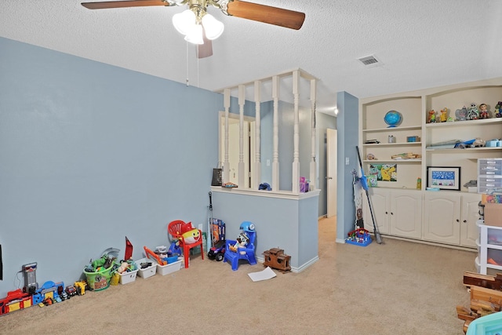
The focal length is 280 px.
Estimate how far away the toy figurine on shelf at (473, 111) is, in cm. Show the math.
Edges: (473, 102), (473, 119)
Actual size ≈ 23.0 cm
Size in pixels = 119 - 102 = 17 px
Distance = focal length × actual size / size in pixels = 280 × 23.0 / 17 = 378.8 cm
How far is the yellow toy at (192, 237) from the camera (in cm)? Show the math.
Edges: (183, 239), (200, 232)
Actual size ≈ 22.9 cm
Size in pixels = √((200 - 183)² + (239 - 232)²) = 18 px
Distance = focal length × actual size / size in pixels = 280 × 22.9 / 18 = 356.2 cm
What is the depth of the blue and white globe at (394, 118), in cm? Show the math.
Edges: (383, 118), (402, 118)
Actual size ≈ 30.9 cm
Size in pixels = 402 - 383 = 19 px
Distance = focal length × actual size / size in pixels = 280 × 30.9 / 19 = 455.4 cm
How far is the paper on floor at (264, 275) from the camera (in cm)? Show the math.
Edges: (250, 279), (274, 271)
Actual size ≈ 26.9 cm
Size in pixels = √((274 - 250)² + (279 - 271)²) = 25 px
Distance = focal length × actual size / size in pixels = 280 × 26.9 / 25 = 301.3 cm
